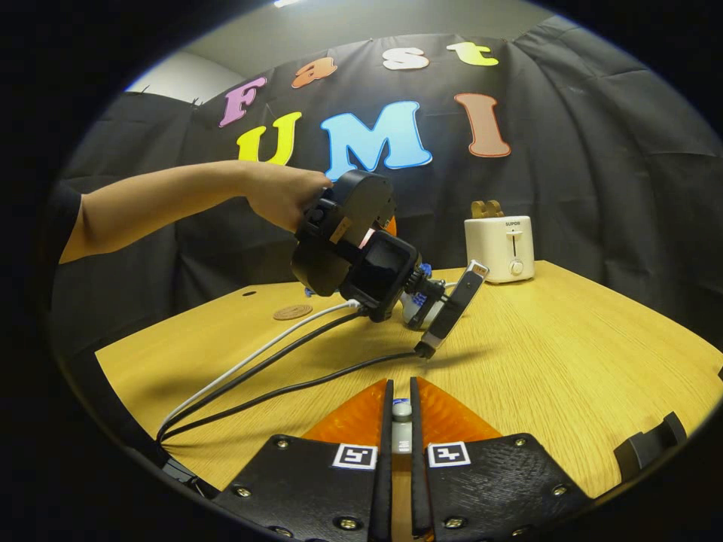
point (461, 248) camera range: 0.679 meters
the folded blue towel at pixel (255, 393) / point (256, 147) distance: Not visible
round coaster pixel: (292, 311)
the white toaster z-depth: 0.443 meters
greater camera distance (point (517, 330), point (548, 238)): Point (548, 238)
